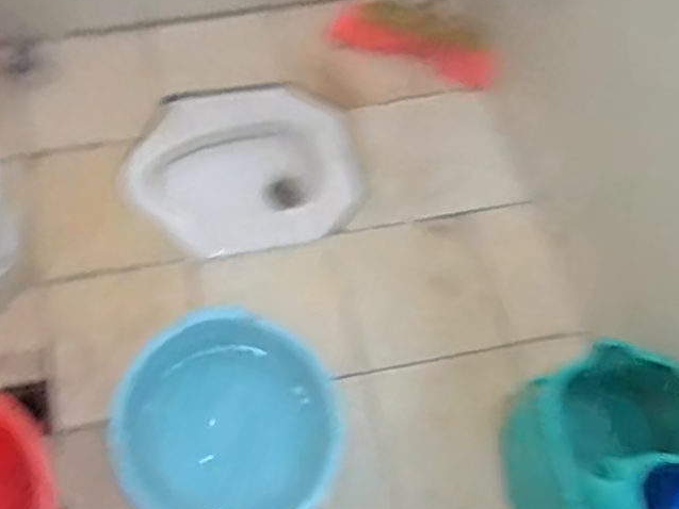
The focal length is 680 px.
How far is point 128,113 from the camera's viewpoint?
1.64m

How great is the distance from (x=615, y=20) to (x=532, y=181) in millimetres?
340

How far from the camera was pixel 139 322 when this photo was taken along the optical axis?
136.3 cm

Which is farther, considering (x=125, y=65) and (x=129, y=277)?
(x=125, y=65)

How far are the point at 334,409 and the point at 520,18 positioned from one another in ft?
3.02

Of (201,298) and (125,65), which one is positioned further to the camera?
(125,65)

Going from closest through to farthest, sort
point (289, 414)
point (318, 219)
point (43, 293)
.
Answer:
point (289, 414) → point (43, 293) → point (318, 219)

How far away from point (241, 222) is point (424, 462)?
650 millimetres

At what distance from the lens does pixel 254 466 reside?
3.649 ft

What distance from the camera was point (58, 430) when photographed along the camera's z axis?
1.17m

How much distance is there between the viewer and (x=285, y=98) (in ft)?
4.99

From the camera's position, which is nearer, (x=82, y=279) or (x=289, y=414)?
(x=289, y=414)

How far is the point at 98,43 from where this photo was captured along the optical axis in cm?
156.1

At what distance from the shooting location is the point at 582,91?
1.45 meters

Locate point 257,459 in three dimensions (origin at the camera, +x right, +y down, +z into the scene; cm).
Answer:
(-13.8, 34.3, 111.7)

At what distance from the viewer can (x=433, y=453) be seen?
4.485 ft

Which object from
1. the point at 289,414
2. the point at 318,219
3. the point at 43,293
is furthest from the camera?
the point at 318,219

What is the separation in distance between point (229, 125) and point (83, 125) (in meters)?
0.38

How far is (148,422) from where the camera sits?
1.09m

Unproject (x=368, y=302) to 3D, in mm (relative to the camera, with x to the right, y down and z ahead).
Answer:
(56, 99, 1400)

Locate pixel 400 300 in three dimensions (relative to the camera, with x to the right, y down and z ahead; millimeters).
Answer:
(119, 94, 1396)

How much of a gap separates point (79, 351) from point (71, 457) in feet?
0.74

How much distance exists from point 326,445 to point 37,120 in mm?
1021
